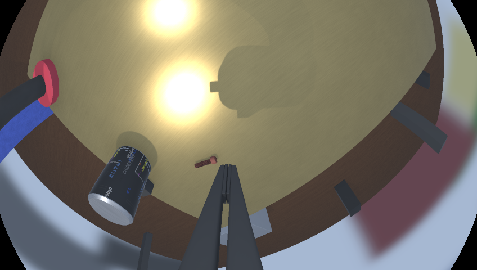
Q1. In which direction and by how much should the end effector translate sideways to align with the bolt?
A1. left by 40 millimetres

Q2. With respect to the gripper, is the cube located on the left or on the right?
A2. left

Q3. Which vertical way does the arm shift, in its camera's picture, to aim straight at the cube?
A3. down

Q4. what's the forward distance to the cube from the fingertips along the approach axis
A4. 48 millimetres

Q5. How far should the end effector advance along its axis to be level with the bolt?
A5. 71 millimetres

